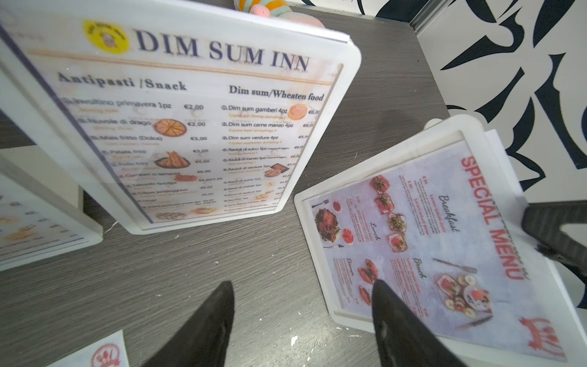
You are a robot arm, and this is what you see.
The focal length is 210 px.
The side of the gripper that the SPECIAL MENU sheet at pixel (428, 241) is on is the right.
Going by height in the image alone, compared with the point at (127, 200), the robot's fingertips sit lower.
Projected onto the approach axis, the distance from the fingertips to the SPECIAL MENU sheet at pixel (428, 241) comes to 7cm.
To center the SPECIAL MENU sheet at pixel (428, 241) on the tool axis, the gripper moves 11cm to the right and 3cm down.
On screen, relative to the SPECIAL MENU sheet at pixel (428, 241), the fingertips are lower.
